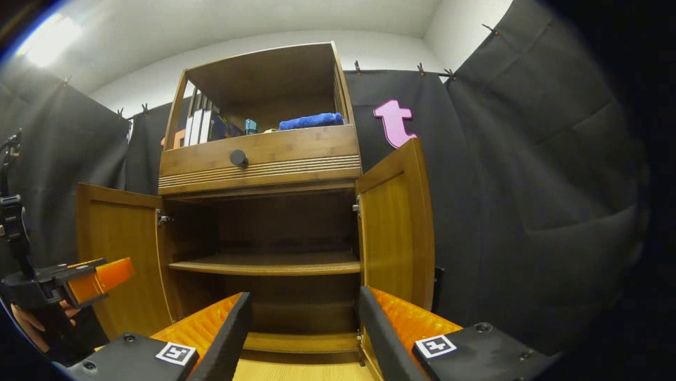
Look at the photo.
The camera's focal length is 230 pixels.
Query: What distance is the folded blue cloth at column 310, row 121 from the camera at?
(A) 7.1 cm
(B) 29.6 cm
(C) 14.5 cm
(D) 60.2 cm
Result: (D)
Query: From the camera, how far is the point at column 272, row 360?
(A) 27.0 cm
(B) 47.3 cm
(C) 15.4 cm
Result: (B)
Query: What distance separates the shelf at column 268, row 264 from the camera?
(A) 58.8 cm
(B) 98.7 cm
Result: (A)
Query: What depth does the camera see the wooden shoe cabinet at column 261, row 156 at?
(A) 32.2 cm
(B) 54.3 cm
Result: (B)
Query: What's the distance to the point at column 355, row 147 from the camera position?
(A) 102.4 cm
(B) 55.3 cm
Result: (B)
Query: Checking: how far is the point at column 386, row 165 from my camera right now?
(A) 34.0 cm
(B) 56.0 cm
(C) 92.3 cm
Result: (A)
